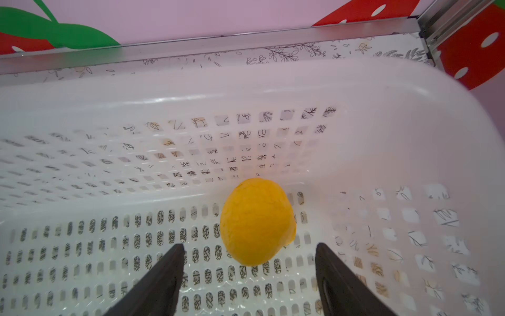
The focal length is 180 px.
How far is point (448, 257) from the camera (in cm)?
7.7
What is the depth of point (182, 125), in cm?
8.2
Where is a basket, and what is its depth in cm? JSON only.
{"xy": [127, 154], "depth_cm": 9.8}
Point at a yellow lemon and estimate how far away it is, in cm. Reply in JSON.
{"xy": [258, 224], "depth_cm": 10.6}
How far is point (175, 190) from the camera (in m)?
0.153
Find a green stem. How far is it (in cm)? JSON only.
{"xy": [53, 19], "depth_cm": 18.3}
